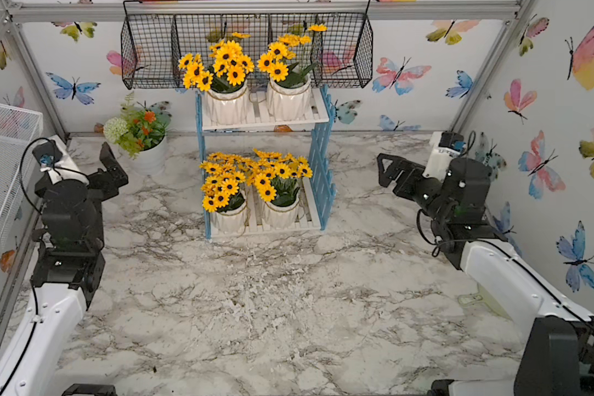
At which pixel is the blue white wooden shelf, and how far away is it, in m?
(303, 139), 1.223 m
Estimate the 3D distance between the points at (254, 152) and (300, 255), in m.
0.268
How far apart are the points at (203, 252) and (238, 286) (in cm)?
12.0
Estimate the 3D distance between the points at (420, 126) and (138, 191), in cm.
86.2
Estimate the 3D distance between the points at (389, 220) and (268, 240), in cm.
31.2
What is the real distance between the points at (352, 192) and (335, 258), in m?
0.209
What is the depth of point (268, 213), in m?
0.975
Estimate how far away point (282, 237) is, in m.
1.015
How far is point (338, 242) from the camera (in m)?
1.006
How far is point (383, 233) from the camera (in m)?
1.021
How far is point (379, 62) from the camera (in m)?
1.092
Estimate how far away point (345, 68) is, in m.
1.117
